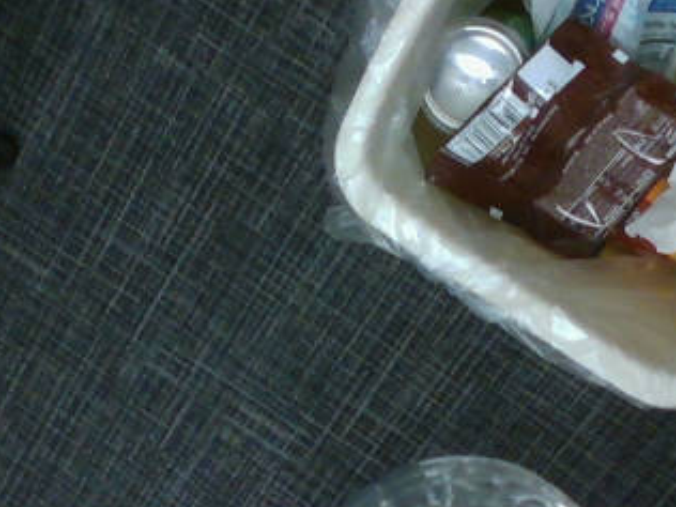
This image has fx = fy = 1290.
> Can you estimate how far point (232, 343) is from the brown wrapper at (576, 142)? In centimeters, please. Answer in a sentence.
The straight-line distance between the brown wrapper at (576, 142) and point (232, 343) is 48.4 cm.
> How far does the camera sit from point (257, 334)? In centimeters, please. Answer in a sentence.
Relative to the camera, point (257, 334) sits at a depth of 101.4 cm.
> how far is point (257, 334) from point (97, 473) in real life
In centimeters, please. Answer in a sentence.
The estimated distance from point (257, 334) to point (97, 473) is 20.4 cm.
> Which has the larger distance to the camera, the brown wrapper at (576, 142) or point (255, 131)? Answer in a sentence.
Measured from the camera, the farther of the brown wrapper at (576, 142) and point (255, 131) is point (255, 131).
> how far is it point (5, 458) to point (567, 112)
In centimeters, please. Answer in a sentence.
Between point (5, 458) and point (567, 112), the distance is 69.7 cm.
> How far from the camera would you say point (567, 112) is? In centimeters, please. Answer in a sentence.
From the lens, point (567, 112) is about 58.5 cm away.
